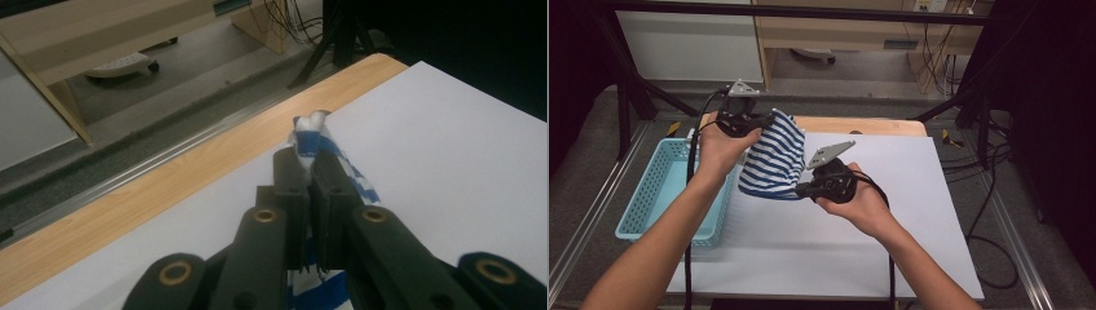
(1) Is pixel (395, 164) farther from the camera than pixel (478, 218)? Reply YES or NO.
Solution: YES
(2) Quick one: pixel (52, 242) nearer the lens than pixel (82, 168)? Reply YES or NO.
Solution: YES
(3) Can you tell how far pixel (99, 204) is from the camera?
Solution: It's about 0.414 m away.
